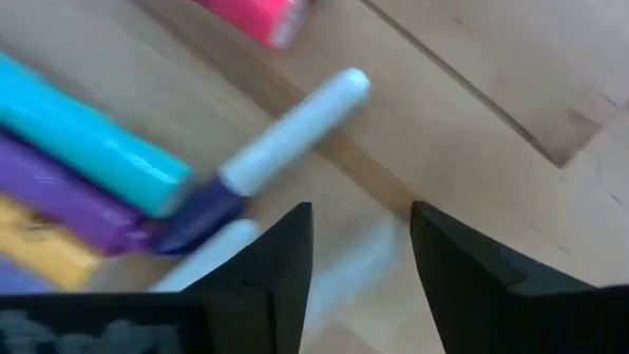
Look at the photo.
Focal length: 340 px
Compute the lateral displacement of the thin white marker located at (297, 132) from the center of the fingertips. In inches, please. Format: JSON Positive means right.
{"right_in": -0.9}

In gripper-forward terms, how far away is the thin white marker located at (297, 132) from the tips? In inches, please. Format: JSON
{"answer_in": 0.2}

Robot, how far up or down in your own frame do you need to shift to line up with the thin white marker located at (297, 132)? In inches, please. Format: JSON Count down as positive.
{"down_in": -1.1}

